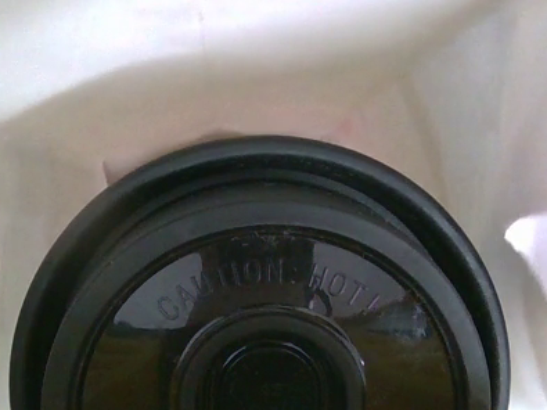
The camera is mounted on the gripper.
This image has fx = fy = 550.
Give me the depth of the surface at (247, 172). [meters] About 0.087m from the camera.
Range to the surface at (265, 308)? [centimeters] 7.6cm, roughly.
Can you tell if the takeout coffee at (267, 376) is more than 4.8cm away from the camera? yes
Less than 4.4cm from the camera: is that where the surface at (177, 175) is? no
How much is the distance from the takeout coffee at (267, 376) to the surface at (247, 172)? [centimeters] Estimated: 3.2cm.
